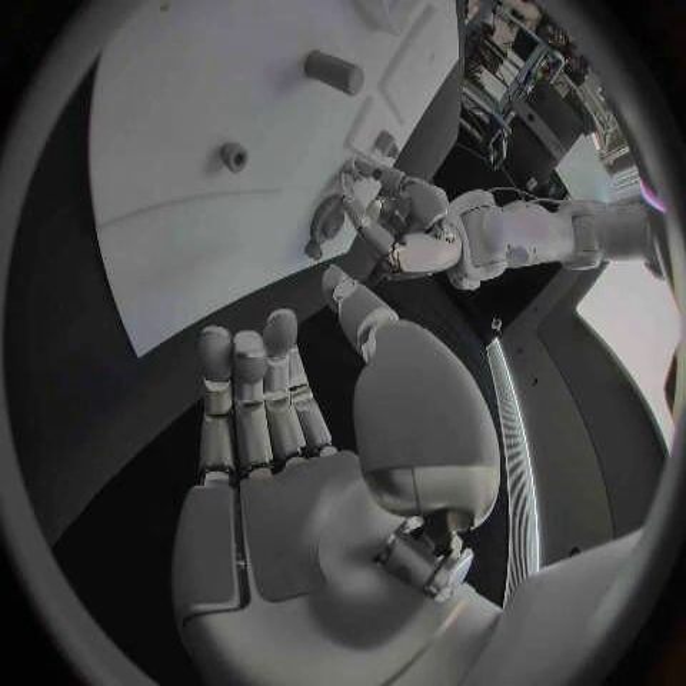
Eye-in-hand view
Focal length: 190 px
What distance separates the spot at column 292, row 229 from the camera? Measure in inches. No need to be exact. ~8 inches.
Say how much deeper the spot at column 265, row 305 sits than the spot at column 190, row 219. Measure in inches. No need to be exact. ~7 inches.
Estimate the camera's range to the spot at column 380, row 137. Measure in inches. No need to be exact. ~7 inches.
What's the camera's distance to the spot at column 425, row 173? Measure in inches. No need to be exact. ~18 inches.
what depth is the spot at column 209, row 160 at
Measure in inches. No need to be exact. ~3 inches.
